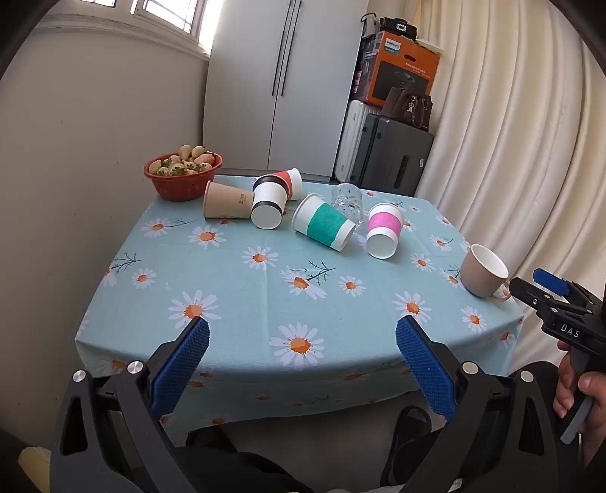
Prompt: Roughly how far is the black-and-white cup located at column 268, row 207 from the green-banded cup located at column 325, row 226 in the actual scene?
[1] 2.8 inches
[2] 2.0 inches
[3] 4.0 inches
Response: [3]

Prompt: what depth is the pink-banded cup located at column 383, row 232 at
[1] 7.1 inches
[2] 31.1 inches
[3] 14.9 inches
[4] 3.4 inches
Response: [3]

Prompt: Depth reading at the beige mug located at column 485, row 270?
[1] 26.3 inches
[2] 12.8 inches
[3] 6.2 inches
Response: [2]

